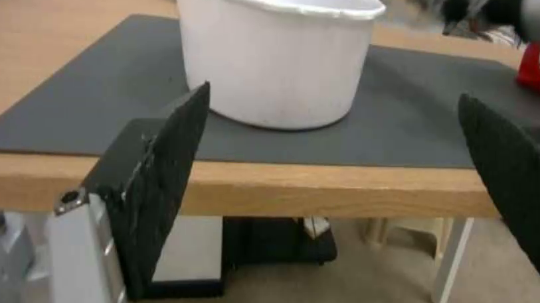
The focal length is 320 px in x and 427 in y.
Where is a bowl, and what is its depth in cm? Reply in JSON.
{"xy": [275, 49], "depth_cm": 27.9}
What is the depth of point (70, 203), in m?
0.073
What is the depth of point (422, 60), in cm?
64.7
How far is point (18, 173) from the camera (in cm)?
22.6
